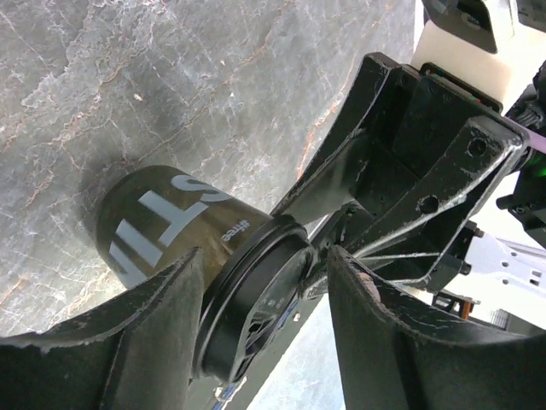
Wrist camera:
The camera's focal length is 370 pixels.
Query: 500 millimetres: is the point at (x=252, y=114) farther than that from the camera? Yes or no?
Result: No
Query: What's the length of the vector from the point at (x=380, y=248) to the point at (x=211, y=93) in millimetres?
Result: About 155 millimetres
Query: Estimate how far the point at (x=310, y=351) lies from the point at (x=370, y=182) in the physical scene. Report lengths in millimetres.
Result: About 348 millimetres
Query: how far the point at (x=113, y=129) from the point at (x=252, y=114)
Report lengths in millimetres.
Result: About 121 millimetres
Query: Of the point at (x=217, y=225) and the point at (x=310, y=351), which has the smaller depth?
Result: The point at (x=217, y=225)
